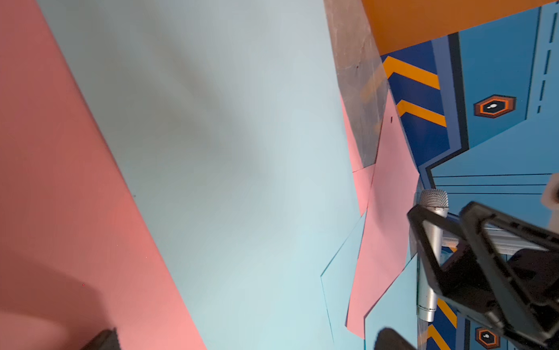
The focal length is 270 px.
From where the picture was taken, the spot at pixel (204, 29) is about 13 cm away.
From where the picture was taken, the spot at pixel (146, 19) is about 11 cm away.
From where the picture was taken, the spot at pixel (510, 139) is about 46 cm away.
